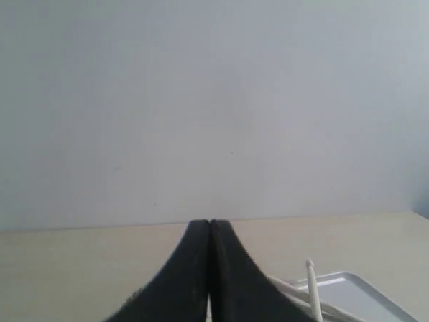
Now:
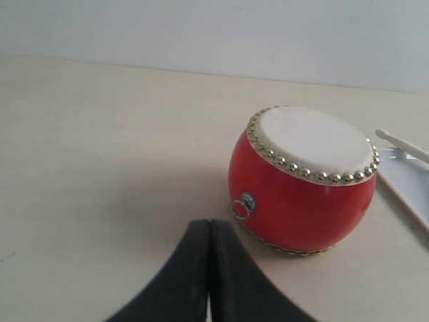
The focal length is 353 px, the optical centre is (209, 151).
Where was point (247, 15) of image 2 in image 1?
[124, 173]
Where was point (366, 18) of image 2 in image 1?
[228, 166]
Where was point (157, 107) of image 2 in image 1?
[31, 283]
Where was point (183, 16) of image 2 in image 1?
[60, 181]
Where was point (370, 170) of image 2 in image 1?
out of view
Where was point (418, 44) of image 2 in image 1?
[273, 180]
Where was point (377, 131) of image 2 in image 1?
hidden
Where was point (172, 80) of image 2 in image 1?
[51, 244]
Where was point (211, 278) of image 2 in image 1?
on the gripper
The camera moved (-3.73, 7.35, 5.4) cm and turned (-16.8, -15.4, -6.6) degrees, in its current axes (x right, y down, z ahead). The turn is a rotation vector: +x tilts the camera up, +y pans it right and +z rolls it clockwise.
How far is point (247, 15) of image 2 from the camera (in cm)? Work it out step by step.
Same point in image 1: (124, 173)
Lens distortion: small
Without the rotation = (124, 173) rotated by (16.8, 15.4, 6.6) degrees = (224, 64)
Shift in y = 64 - 15 = 49 px
Pixels from centre = 64 - 151 = -87 px
Depth = (focal length * move down - pixels from centre * move ahead) / shift = (353 * 7.35 - (-87) * 5.4) / 49 = (2594.55 - (-469.8)) / 49 = 3064.35 / 49 = 62.5 cm
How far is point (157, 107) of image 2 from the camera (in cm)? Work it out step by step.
Same point in image 1: (31, 283)
Lens distortion: small
Without the rotation = (31, 283) rotated by (16.8, 15.4, 6.6) degrees = (138, 154)
Shift in y = 154 - 107 = 47 px
Pixels from centre = 154 - 151 = 3 px
Depth = (focal length * move down - pixels from centre * move ahead) / shift = (353 * 7.35 - 3 * 5.4) / 47 = (2594.55 - 16.2) / 47 = 2578.35 / 47 = 54.9 cm
